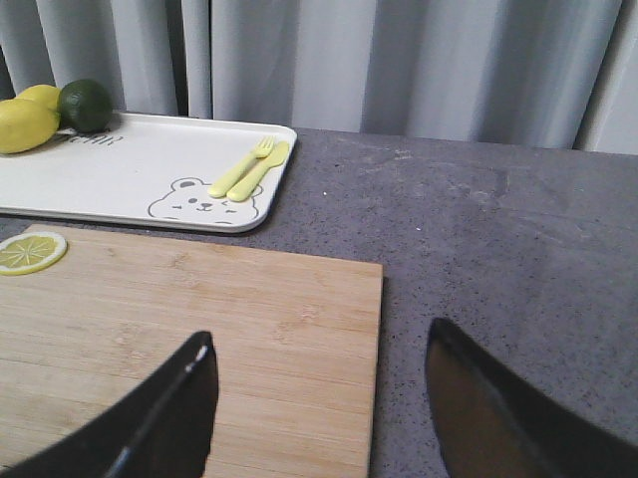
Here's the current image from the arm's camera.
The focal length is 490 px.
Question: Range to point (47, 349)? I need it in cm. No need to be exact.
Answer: About 33 centimeters from the camera.

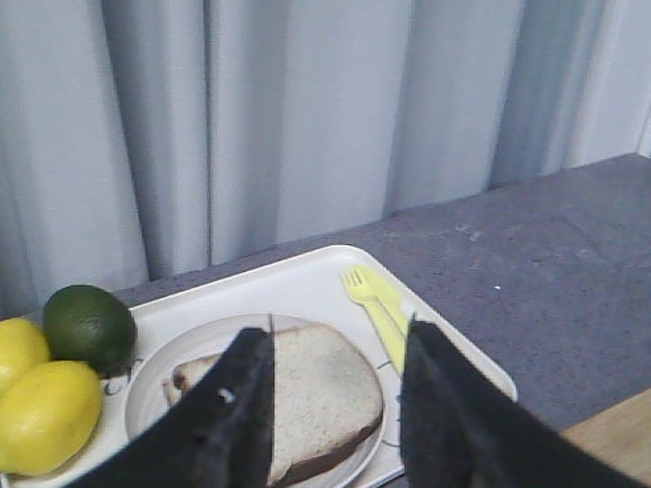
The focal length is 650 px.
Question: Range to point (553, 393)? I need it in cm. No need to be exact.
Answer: About 55 centimeters from the camera.

